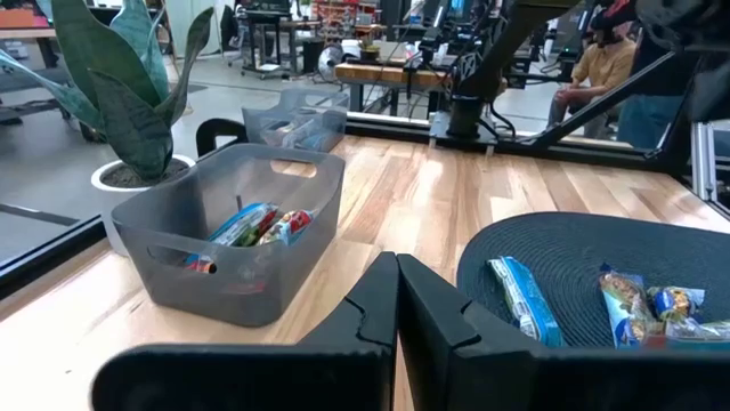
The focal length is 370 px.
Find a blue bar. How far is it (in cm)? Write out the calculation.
Position in the image: (525, 299)
Endpoints: (511, 310), (542, 294)
Span in the image = sqrt((542 - 511)^2 + (310 - 294)^2) = 35 px
Physical span: about 3.0 cm
Distance = focal length * physical span / span in the image = 370 * 3.0 / 35 = 31.7 cm
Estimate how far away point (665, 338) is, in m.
0.259
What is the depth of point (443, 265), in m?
0.384
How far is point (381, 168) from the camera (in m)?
0.616
